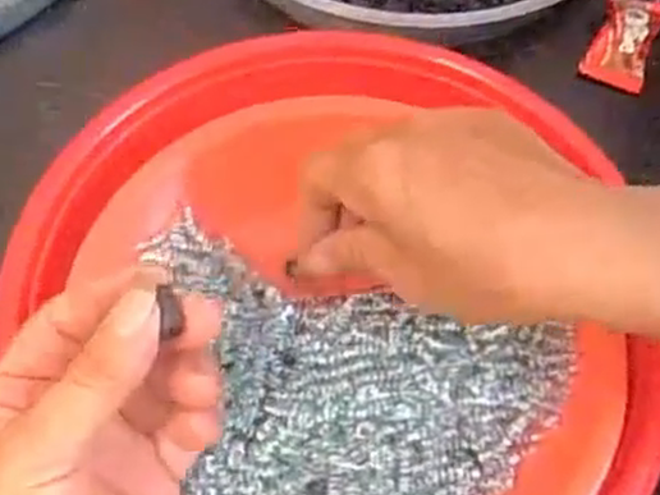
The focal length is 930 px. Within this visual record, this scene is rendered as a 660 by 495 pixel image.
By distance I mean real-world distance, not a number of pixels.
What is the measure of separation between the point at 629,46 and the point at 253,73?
169mm

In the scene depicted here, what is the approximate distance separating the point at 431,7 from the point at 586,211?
14.5 centimetres

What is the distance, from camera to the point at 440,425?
333 millimetres

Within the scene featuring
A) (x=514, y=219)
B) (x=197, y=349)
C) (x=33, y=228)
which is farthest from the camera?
(x=33, y=228)

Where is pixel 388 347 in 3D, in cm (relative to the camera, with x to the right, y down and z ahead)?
(2.1, 3.6, 34.2)

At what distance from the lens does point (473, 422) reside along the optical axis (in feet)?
1.098

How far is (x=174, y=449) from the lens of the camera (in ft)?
0.949

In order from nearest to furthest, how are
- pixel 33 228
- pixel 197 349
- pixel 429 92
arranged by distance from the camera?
pixel 197 349 → pixel 33 228 → pixel 429 92

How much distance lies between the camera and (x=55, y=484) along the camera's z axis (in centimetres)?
24.3

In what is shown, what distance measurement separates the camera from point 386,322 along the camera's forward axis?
0.347 meters

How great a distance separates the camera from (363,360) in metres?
0.338

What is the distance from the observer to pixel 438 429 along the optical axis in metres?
0.332

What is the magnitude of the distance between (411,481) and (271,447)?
1.92 inches

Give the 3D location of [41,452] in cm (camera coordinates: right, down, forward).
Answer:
(-7.6, 5.4, 24.6)

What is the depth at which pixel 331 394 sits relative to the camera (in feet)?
1.084

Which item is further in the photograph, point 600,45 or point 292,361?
point 600,45

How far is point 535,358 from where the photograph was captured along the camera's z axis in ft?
1.115

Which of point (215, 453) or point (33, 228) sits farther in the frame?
point (33, 228)

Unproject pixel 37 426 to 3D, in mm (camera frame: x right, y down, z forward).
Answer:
(-79, 48, 250)

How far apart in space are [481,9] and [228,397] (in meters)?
0.204

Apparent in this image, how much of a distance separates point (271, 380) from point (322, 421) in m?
0.023

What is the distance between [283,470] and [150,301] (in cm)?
9.1
